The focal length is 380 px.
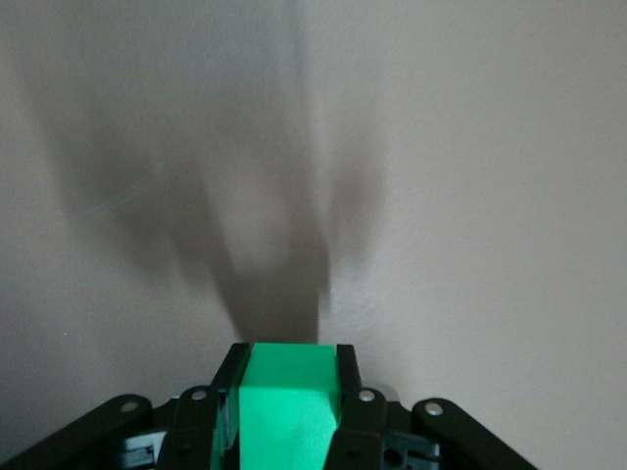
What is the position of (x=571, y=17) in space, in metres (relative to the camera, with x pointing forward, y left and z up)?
(0.155, -0.105, 0.091)

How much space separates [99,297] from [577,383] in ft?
0.866

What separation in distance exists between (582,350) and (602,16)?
16.5cm

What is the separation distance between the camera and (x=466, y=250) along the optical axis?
18.6 cm

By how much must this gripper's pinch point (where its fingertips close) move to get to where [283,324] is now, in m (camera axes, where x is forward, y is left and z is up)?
(0.031, 0.007, 0.018)

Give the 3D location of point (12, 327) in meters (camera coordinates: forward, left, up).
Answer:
(0.188, 0.152, -0.044)

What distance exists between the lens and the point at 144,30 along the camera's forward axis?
5.87 inches

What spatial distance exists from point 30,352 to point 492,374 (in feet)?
0.809

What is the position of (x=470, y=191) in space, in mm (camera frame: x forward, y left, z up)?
(177, -72, 22)

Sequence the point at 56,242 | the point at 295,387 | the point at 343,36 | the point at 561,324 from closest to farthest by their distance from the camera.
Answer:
the point at 295,387
the point at 343,36
the point at 56,242
the point at 561,324

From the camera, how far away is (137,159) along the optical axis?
0.165 metres

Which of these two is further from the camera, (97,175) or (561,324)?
(561,324)

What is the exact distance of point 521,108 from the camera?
0.543 ft

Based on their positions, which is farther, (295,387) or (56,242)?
(56,242)

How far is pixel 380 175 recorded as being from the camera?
0.566 ft

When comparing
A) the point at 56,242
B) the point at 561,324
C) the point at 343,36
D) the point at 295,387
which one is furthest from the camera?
the point at 561,324

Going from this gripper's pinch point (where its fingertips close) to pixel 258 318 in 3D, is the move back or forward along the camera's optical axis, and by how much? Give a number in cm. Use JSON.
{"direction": "forward", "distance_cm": 2.9}

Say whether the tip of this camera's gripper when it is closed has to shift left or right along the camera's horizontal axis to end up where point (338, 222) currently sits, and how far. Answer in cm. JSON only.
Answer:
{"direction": "right", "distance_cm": 2.1}

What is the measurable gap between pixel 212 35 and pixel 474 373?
0.695ft

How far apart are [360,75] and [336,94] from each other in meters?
0.012

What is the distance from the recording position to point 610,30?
15.7cm

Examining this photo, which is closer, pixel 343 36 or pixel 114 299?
pixel 343 36

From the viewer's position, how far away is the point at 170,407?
121 millimetres

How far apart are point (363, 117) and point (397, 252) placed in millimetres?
65

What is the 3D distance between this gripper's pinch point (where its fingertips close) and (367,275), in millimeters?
62

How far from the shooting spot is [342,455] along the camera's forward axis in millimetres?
85

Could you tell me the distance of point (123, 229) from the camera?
0.574 feet
